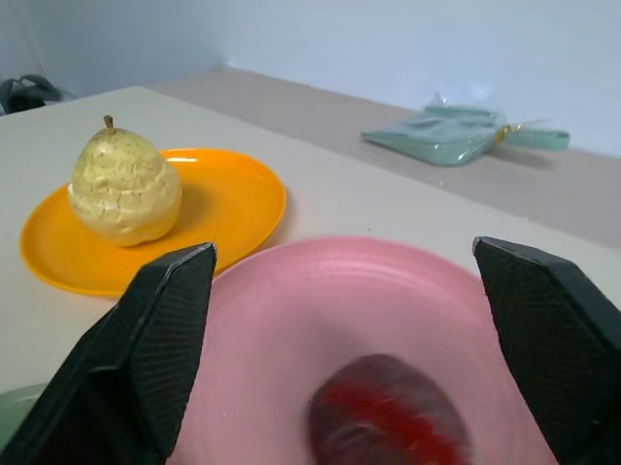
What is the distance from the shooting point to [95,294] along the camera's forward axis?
228 mm

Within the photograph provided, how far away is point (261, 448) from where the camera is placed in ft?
0.549

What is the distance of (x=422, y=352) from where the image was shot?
203 mm

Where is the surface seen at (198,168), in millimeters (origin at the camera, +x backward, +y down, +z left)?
(-378, -63, 106)

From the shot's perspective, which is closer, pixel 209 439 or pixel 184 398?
pixel 184 398

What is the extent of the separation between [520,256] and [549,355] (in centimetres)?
2.1

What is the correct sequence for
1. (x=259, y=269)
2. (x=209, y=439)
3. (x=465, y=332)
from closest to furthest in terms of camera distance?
(x=209, y=439), (x=465, y=332), (x=259, y=269)

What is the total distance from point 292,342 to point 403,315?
0.067m

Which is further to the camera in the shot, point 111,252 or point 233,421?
point 111,252

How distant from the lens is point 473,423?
16.7 centimetres

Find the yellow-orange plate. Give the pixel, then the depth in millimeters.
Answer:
(243,209), 319 millimeters

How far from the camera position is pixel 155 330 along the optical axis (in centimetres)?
6.4

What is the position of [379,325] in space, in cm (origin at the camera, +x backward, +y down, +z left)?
(-22.1, 5.4, -4.3)

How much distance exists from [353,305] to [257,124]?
34.4cm

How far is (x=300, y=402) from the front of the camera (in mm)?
184

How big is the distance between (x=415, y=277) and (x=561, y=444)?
0.175 meters

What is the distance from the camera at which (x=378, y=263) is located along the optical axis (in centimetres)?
25.3

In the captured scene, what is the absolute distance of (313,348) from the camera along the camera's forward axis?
21.0 cm
